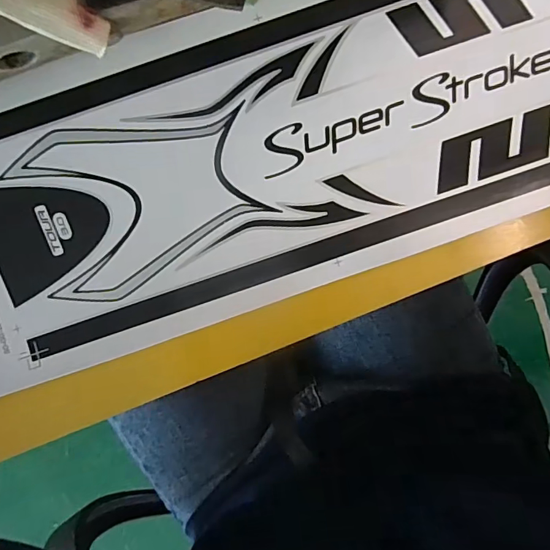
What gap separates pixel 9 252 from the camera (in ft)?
0.615

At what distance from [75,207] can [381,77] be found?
5.53 inches

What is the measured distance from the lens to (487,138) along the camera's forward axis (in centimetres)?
19.8

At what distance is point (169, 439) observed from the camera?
1.471ft

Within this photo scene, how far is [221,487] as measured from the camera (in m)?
0.446

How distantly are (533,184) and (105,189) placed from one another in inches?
7.37

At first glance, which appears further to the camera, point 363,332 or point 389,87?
point 363,332

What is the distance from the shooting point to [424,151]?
19.7cm

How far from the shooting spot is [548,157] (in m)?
0.201

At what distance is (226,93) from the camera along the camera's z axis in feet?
0.606

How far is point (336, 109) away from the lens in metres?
0.190

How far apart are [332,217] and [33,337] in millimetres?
138

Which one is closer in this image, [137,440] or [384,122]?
[384,122]

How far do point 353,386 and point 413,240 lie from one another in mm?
276

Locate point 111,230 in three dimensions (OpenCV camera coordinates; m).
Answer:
(-0.069, -0.019, 0.189)

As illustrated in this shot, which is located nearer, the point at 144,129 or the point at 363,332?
the point at 144,129

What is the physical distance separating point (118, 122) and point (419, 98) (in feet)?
0.420

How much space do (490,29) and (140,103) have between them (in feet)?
0.498

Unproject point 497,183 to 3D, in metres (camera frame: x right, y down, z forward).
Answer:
(0.099, -0.041, 0.200)

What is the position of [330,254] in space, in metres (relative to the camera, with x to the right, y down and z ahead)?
(0.024, -0.010, 0.196)

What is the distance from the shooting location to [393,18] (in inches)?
7.32
